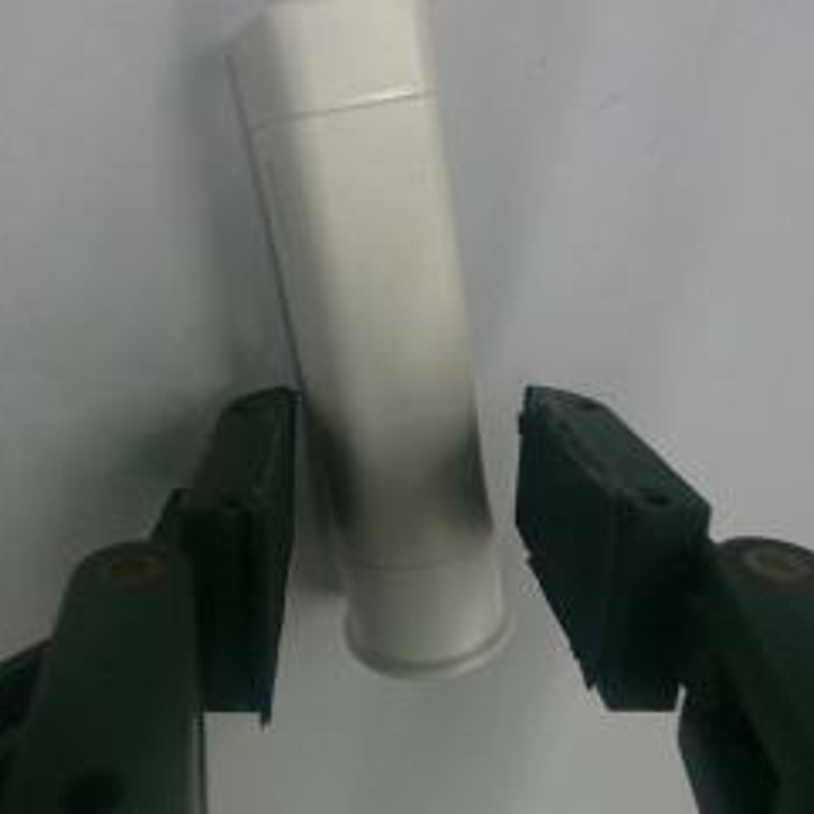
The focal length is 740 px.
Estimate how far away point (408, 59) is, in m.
0.076
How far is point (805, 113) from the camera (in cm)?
13.2
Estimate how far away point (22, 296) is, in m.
0.096
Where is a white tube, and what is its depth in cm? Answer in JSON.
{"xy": [330, 59], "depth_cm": 7.4}
